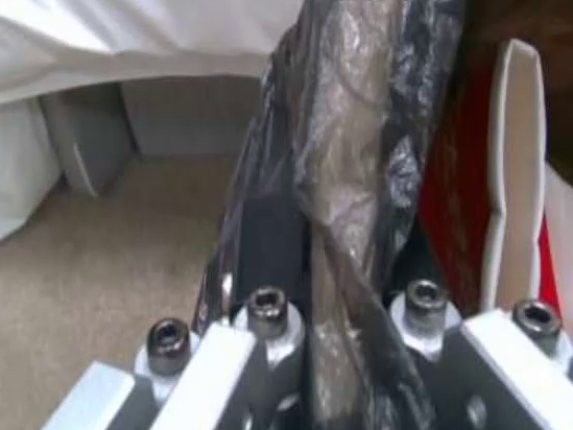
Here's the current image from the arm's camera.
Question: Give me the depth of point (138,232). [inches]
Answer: Roughly 28.0 in

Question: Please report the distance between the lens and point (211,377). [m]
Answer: Roughly 0.085 m

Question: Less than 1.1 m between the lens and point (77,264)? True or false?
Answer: True

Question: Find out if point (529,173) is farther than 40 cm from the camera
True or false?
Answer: False

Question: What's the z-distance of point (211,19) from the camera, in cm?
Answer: Roughly 47.7 cm

